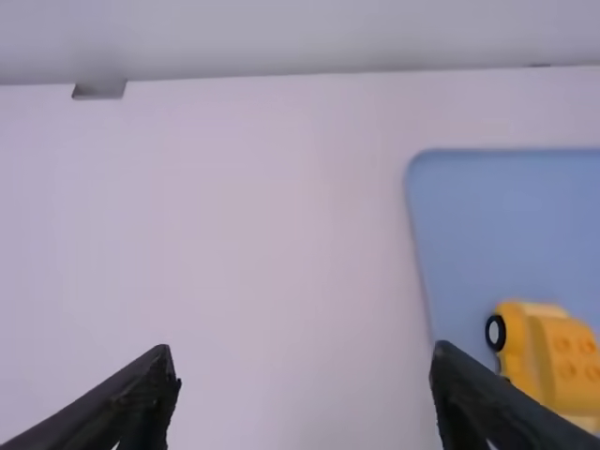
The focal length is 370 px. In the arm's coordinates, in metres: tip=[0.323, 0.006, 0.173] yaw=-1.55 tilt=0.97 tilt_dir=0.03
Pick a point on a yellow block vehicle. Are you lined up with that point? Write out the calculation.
Yellow block vehicle: at (562, 362)
Spot straight below the gripper: (310, 413)
Gap right in the image ≈ 0.166 m
Gap up in the image ≈ 0.025 m
Image right, in the arm's axes = (cos(yaw), sin(yaw)) = (cos(-1.55), sin(-1.55)) = (0.021, -1.000)
Image up, in the arm's axes = (-sin(yaw), cos(yaw)) = (1.000, 0.021)
Move = gap right × image right + gap up × image up = 0.166 × (0.021, -1.000) + 0.025 × (1.000, 0.021) = (0.028, -0.165) m
Goal = tip + move = (0.323, 0.006) + (0.028, -0.165) = (0.351, -0.159) m
Distance to move = √(0.028² + (-0.165)²) = 0.167 m
Lined up (within 0.02 m)? 0.167 ≥ 0.02, so no
